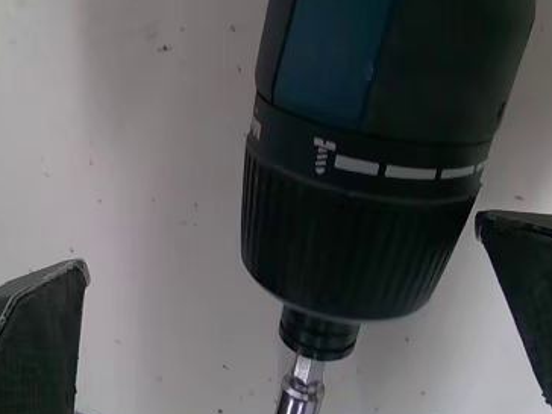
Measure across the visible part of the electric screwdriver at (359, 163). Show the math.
True size ≈ 3.7 cm
Edge pixels: (249, 133), (476, 196)
Size in pixels = sqrt((476 - 249)^2 + (196 - 133)^2) = 236 px
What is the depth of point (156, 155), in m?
0.144
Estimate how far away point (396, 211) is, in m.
0.088
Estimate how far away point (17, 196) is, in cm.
16.4
